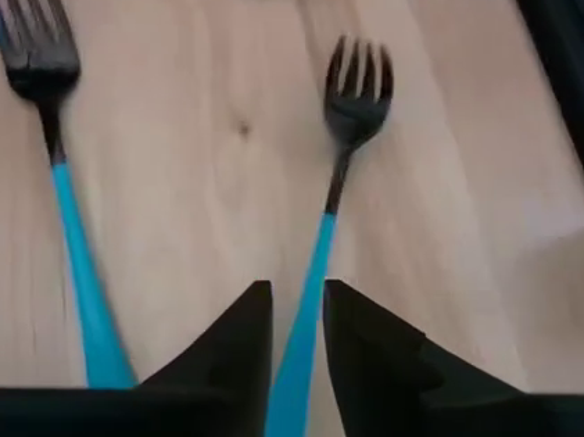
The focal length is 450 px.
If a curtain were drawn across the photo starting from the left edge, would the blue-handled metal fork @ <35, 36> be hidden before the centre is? yes
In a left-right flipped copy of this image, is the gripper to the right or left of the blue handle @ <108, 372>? left
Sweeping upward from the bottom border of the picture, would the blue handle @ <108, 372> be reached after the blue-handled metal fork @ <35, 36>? no
